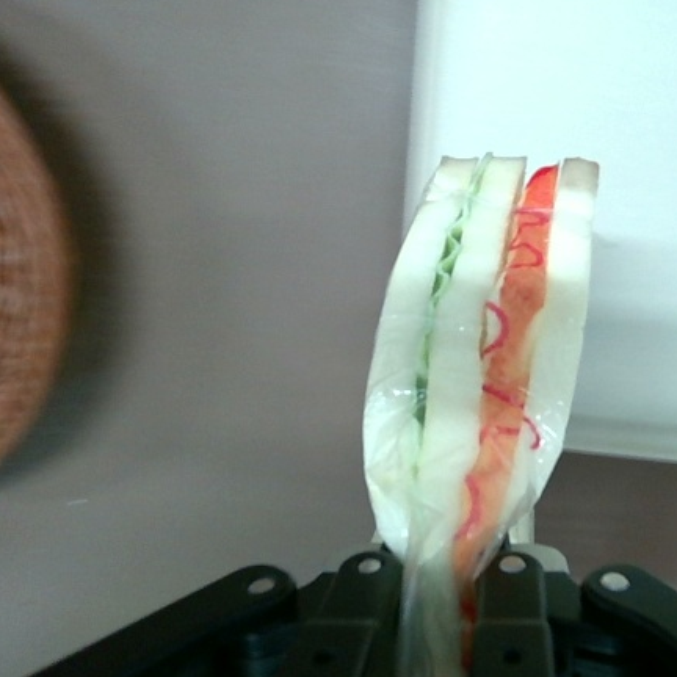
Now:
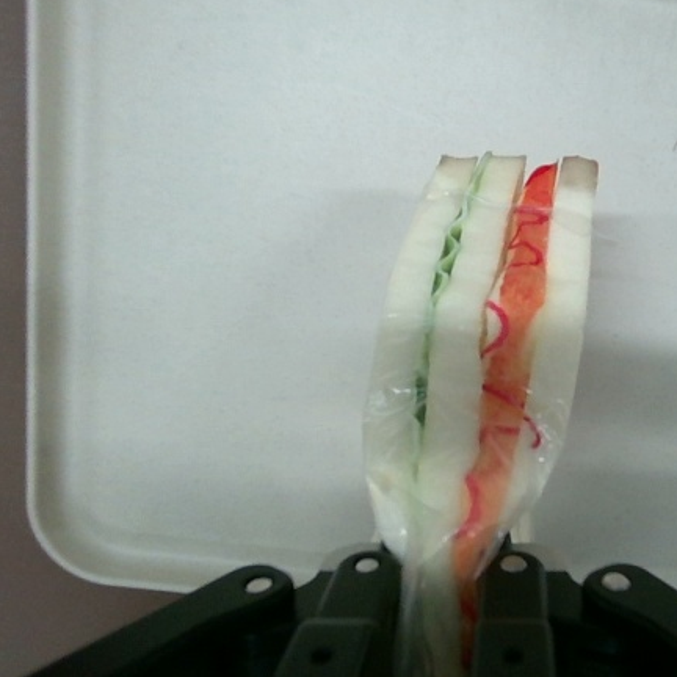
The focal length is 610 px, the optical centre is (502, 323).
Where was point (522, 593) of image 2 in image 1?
on the gripper
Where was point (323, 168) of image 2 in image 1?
[615, 132]
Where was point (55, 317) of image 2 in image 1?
hidden
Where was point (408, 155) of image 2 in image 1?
out of view
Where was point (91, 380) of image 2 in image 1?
hidden
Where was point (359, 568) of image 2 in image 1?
on the gripper
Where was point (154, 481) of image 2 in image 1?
hidden
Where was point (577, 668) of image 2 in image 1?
on the gripper
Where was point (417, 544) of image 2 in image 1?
moved
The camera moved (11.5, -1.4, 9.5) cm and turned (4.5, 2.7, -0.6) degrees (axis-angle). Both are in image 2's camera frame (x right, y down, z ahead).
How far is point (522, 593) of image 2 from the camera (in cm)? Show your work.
Match in image 1: it moves with the camera, so can't triangulate
Depth ~ 10.8 cm
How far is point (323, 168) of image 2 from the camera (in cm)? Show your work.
Match in image 1: (615, 132)
Lens distortion: small
Corrected for the turn = (615, 132) rotated by (-4.5, -2.7, 0.6) degrees = (585, 186)
Disparity in x = 585 - 323 = 262 px
Pixels from centre = 585 - 502 = 83 px
Depth = (focal length * move right - pixels from centre * move ahead) / disparity = (610 * 11.5 - 83 * 9.5) / 262 = (7015 - 788.5) / 262 = 6226.5 / 262 = 23.8 cm
